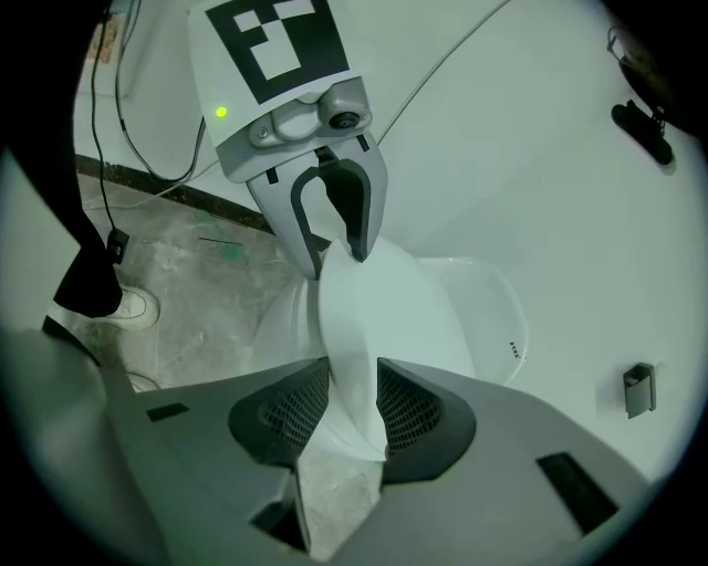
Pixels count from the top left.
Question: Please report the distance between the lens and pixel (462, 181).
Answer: 23.1 inches

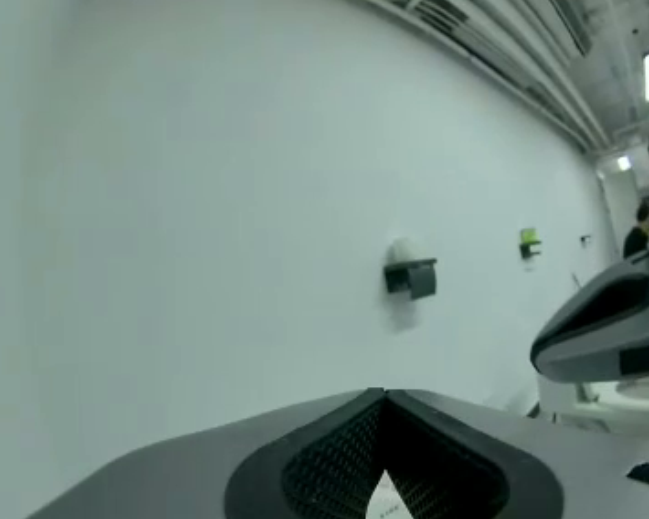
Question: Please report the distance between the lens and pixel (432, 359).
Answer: 38.3 inches

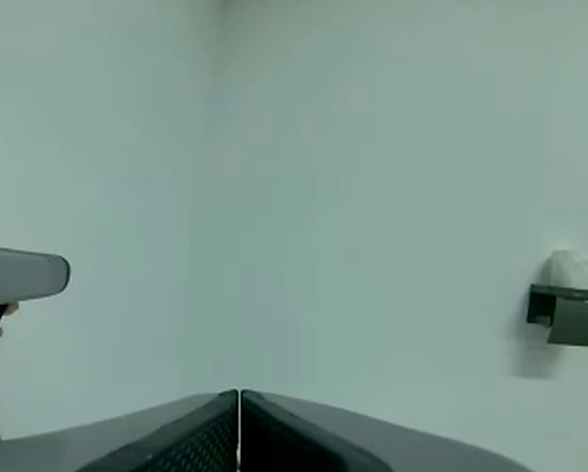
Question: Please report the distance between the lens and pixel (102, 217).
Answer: 22.3 inches

